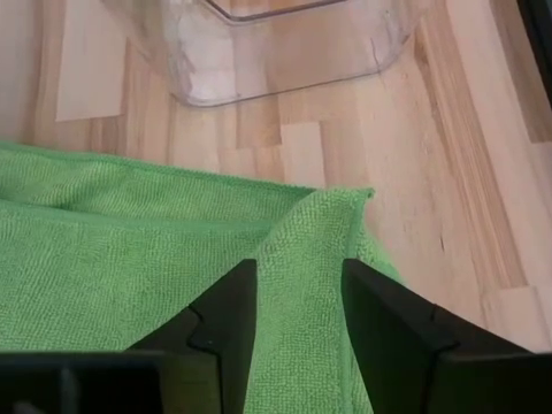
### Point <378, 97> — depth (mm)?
Its depth is about 223 mm.

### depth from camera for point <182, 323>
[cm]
Around 6.6 cm.

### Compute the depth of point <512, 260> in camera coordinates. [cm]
It's about 19.2 cm away.

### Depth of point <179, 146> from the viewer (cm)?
Estimated at 22.0 cm.

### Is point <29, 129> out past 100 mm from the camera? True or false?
true

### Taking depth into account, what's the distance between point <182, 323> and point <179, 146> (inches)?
The distance is about 6.6 in.

